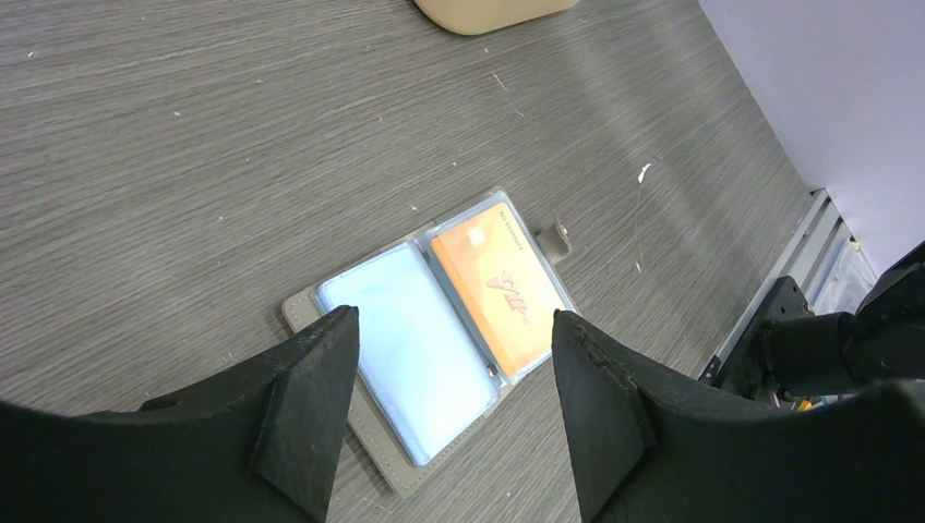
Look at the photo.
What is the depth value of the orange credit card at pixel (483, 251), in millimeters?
It's about 261 millimeters away.
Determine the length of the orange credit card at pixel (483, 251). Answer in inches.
3.4 inches end to end.
